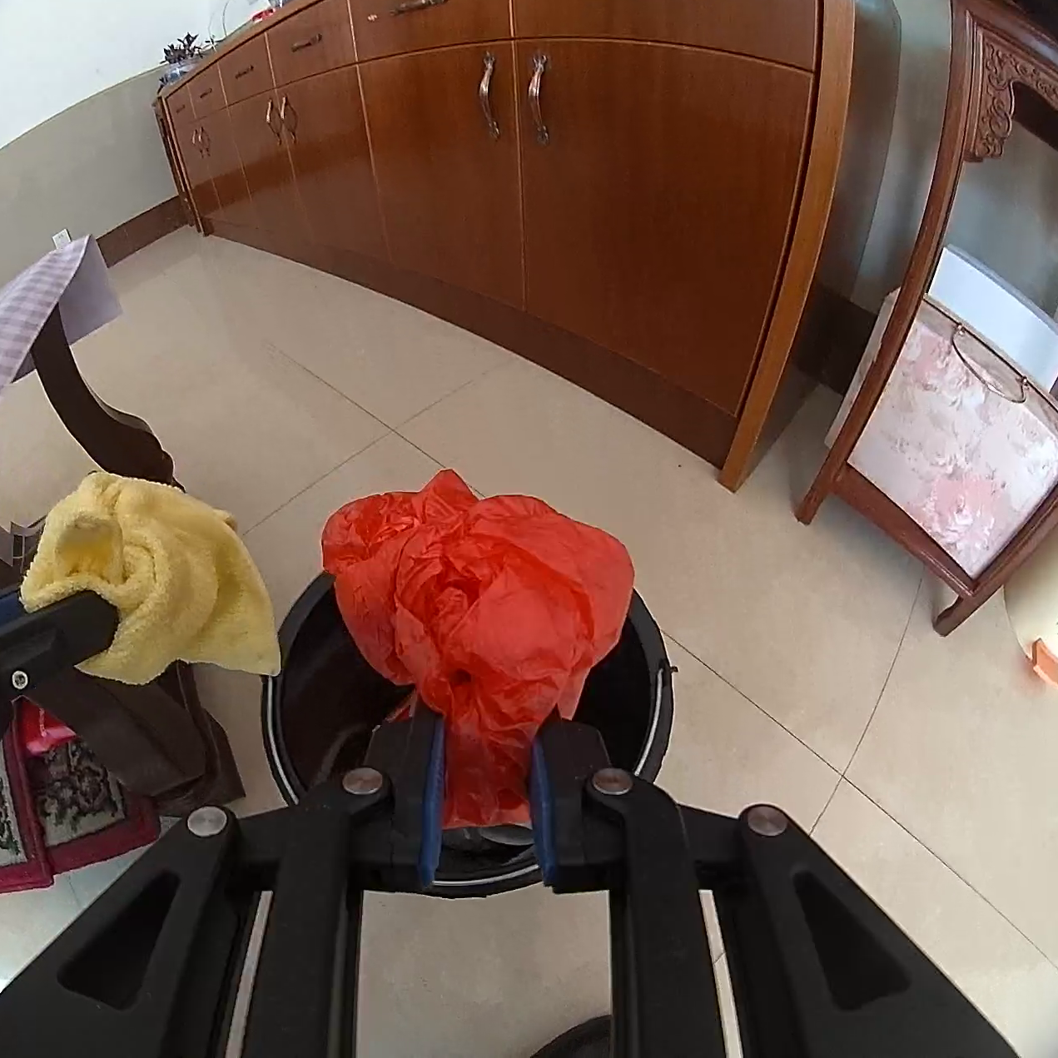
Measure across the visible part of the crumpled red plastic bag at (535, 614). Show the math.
Physical size ≈ 5.9 cm
Edge pixels: (397, 683), (633, 566)
Apparent size = √((633 − 397)² + (683 − 566)²) = 263 px
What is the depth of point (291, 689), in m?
0.30
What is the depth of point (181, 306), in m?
1.22
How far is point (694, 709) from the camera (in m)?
0.49
